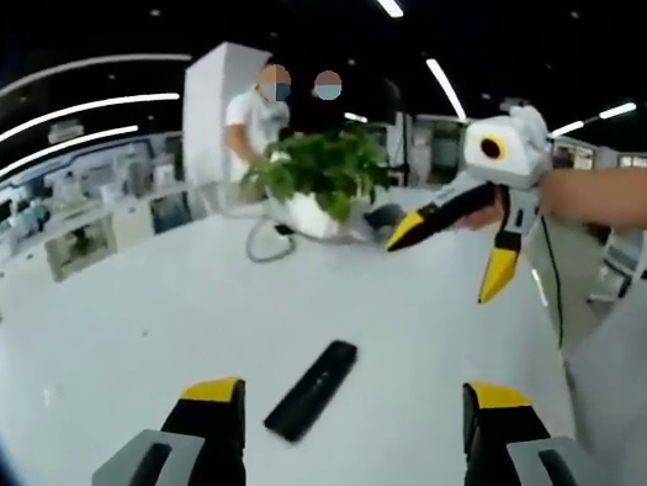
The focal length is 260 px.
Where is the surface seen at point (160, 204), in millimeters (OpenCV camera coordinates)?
(-1989, -478, 2712)

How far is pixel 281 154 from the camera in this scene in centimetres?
65.6

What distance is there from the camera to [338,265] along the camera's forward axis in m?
0.56

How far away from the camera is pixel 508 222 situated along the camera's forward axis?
0.19m

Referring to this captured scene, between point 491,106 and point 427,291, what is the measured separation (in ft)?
13.29

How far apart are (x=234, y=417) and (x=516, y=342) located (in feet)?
1.22

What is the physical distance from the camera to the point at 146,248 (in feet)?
2.44

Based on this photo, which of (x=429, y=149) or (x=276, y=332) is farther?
(x=429, y=149)

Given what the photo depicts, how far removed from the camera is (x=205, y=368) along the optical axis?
0.950 ft

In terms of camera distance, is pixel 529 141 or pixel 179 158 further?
pixel 179 158

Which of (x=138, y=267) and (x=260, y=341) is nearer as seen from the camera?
(x=260, y=341)

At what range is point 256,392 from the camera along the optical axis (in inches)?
10.10

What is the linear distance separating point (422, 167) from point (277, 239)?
3755 mm

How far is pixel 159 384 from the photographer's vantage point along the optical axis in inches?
10.03

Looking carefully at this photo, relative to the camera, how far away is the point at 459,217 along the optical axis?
0.790ft

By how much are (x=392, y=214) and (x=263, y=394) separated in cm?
59.3

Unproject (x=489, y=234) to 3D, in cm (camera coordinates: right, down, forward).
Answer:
(50.2, -2.8, 68.0)

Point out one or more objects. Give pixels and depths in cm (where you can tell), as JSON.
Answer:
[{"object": "grey cable", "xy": [268, 238]}, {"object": "white pillar", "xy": [213, 100], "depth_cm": 206.1}, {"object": "white table", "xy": [134, 305], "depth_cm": 42.8}, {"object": "potted green plant", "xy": [319, 175], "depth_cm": 60.7}, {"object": "black remote control", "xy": [311, 387], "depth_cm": 25.0}]
